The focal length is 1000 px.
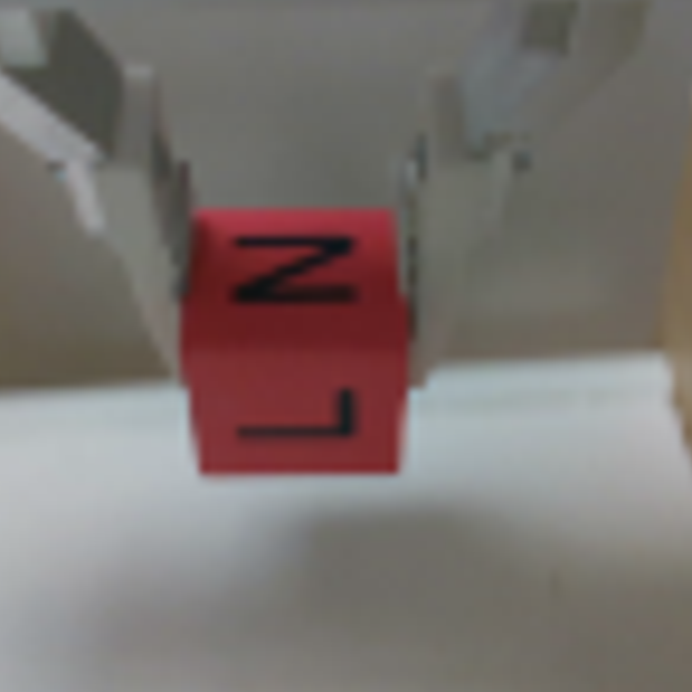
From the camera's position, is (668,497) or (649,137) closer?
(668,497)

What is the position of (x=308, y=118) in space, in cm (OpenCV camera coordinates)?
(-1.3, -7.6, 33.0)

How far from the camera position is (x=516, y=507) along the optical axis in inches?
8.47

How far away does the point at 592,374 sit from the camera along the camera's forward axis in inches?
9.56

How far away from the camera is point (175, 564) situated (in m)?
0.210

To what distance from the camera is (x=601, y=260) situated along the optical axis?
35.6 centimetres

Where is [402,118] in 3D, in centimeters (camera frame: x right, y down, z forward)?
(1.9, -7.6, 33.1)

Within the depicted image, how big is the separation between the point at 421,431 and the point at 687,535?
0.200ft

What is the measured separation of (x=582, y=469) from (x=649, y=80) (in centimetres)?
15.3

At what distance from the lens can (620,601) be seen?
0.646ft

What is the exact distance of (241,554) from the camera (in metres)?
0.210

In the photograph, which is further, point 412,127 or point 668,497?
point 412,127

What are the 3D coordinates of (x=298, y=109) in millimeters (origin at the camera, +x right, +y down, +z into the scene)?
(-16, -78, 328)

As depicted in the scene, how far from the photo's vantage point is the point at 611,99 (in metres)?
0.323

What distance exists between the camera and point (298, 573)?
0.206 meters

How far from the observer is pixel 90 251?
1.130 feet

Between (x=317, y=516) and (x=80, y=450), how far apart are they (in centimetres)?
6.1

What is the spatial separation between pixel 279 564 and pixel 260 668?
0.023 meters

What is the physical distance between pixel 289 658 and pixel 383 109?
196mm

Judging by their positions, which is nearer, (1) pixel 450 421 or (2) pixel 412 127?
(1) pixel 450 421

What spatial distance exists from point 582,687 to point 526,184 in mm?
197
